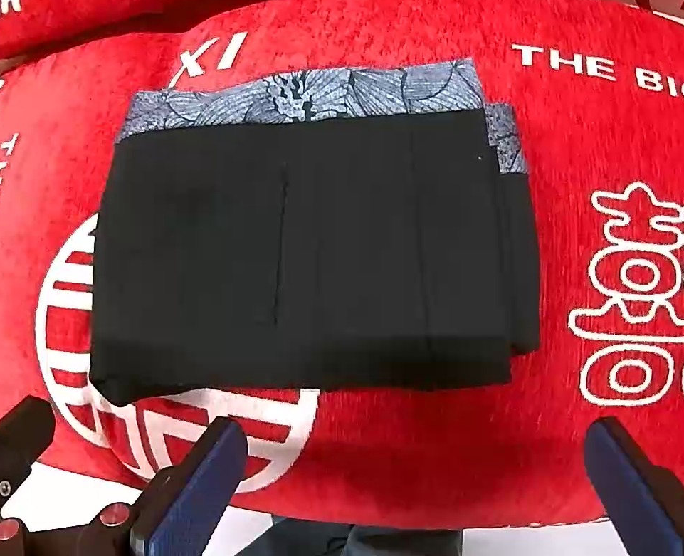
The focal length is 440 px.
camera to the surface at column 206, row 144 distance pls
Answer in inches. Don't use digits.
ten inches
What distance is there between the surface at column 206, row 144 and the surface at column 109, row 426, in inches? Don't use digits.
eleven inches
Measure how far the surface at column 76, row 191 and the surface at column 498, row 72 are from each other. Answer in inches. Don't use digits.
sixteen inches
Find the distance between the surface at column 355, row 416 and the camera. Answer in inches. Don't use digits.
twelve inches
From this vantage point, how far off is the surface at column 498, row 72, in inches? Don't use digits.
thirteen inches
